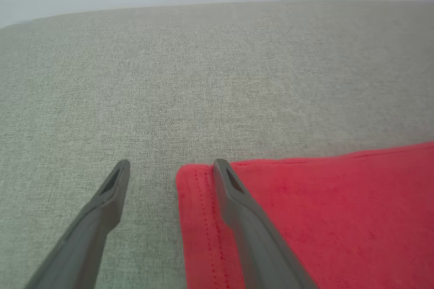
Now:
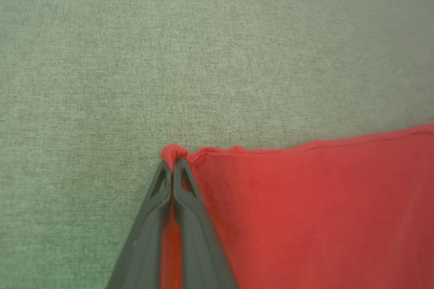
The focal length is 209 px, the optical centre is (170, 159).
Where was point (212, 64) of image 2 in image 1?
[252, 93]
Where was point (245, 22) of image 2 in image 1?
[279, 59]
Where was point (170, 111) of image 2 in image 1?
[219, 131]
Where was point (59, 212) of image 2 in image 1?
[130, 212]
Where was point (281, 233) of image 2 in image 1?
[338, 238]
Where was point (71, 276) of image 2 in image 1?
[138, 267]
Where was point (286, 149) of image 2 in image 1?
[333, 158]
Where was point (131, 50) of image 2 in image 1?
[185, 88]
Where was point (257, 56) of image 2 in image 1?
[293, 84]
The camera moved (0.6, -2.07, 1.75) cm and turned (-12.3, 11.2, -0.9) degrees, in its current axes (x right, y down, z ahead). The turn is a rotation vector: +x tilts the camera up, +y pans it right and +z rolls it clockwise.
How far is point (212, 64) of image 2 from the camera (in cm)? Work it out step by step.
Match in image 1: (252, 93)
Lens distortion: small
Corrected for the turn = (252, 93) rotated by (12.3, -11.2, 0.9) degrees = (214, 46)
Shift in y = 46 - 64 = -18 px
Pixels from centre = 46 - 159 = -113 px
Depth = (focal length × move down - pixels from centre × move ahead) / shift = (209 × (-2.07) - (-113) × 1.75) / (-18) = (-432.63 - (-197.75)) / (-18) = -234.88 / (-18) = 13.0 cm
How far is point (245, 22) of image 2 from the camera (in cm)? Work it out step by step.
Match in image 1: (279, 59)
Lens distortion: small
Corrected for the turn = (279, 59) rotated by (12.3, -11.2, 0.9) degrees = (244, 10)
Shift in y = 10 - 22 = -12 px
Pixels from centre = 10 - 159 = -149 px
Depth = (focal length × move down - pixels from centre × move ahead) / shift = (209 × (-2.07) - (-149) × 1.75) / (-12) = (-432.63 - (-260.75)) / (-12) = -171.88 / (-12) = 14.3 cm
